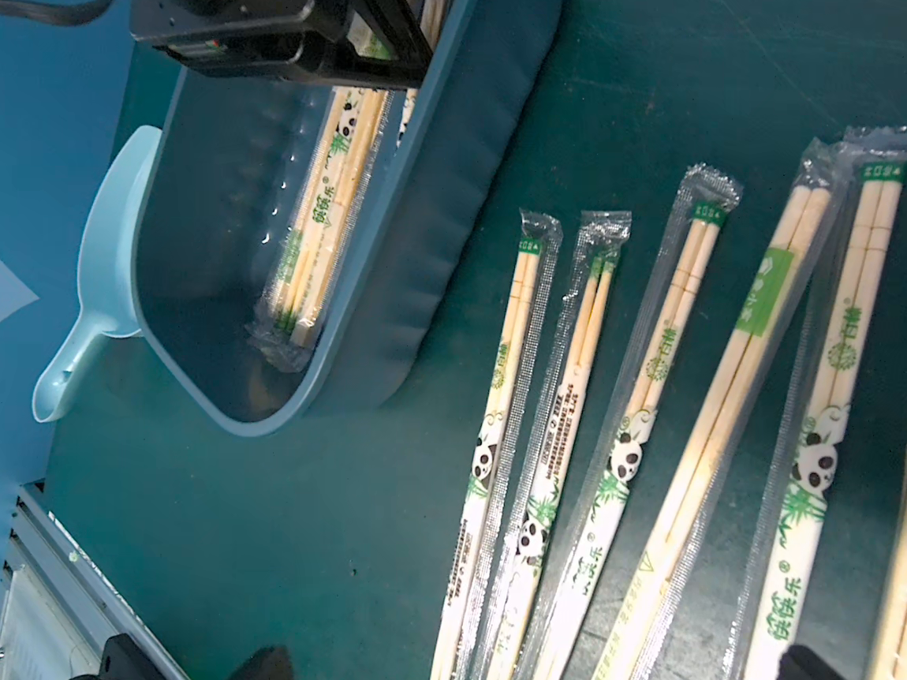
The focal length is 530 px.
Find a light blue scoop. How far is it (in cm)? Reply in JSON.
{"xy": [104, 268], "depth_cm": 39.3}
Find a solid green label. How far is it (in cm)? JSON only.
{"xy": [777, 262], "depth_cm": 17.7}
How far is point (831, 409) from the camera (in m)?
0.17
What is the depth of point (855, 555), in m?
0.17
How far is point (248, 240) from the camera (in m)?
0.32
